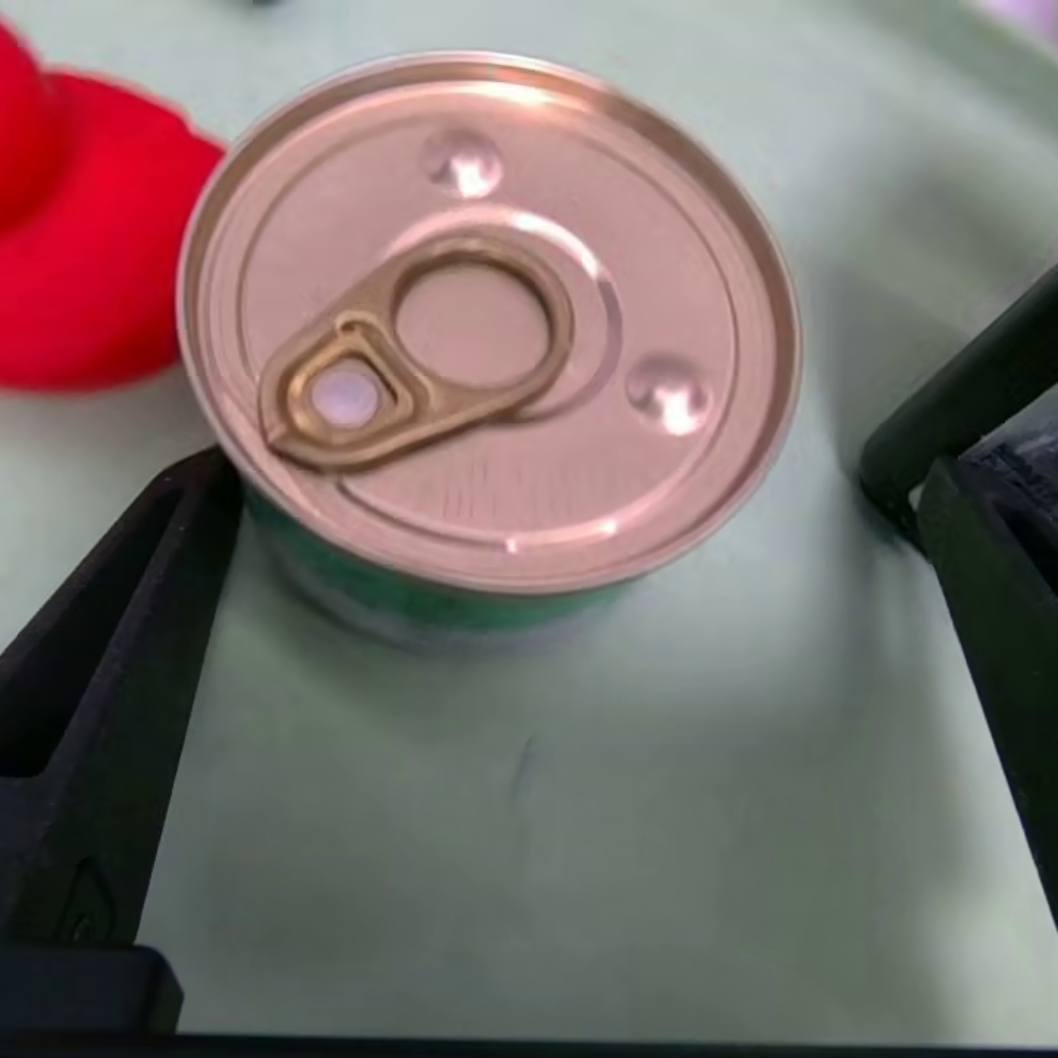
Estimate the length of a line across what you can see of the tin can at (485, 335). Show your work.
Physical span ≈ 6.2 cm
Edge pixels: (327, 81), (636, 576)
Span in pixels = √((636 − 327)² + (576 − 81)²) = 584 px
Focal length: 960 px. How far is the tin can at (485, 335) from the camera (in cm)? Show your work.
Depth = focal length × physical span ÷ span in pixels = 960 × 6.2 ÷ 584 = 10.2 cm
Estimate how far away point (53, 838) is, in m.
0.07
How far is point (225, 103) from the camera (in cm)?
14.1
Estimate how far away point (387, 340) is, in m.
0.10
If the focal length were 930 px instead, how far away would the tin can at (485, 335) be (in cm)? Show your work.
Depth = focal length × physical span ÷ span in pixels = 930 × 6.2 ÷ 584 = 9.9 cm
